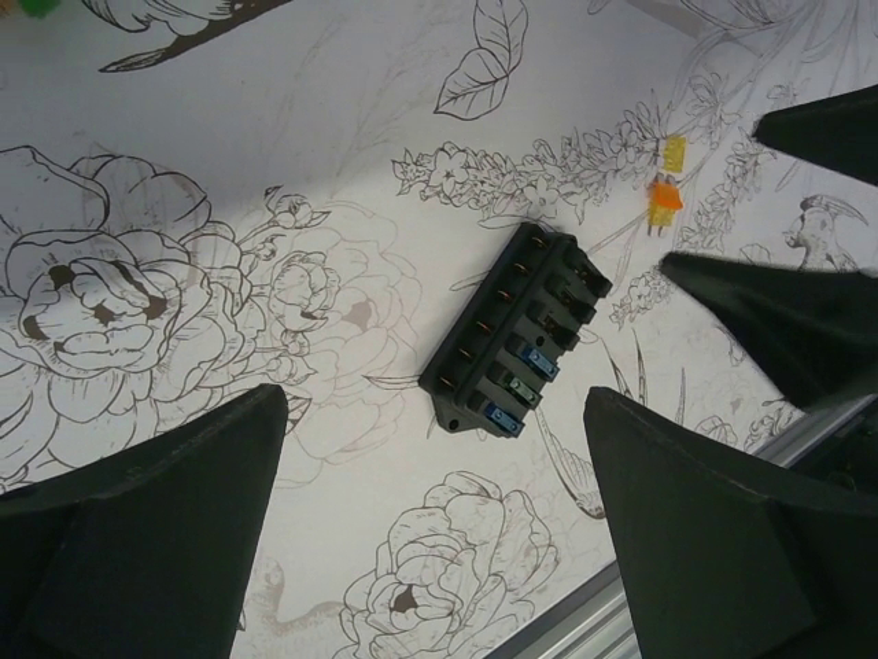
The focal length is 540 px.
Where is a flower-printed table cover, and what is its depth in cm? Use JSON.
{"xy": [261, 191], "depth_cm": 19.7}
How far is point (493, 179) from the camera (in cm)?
24.6
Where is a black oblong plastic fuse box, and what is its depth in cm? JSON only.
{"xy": [486, 376], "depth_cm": 23.4}
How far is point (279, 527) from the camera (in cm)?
23.1
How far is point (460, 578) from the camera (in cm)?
29.2
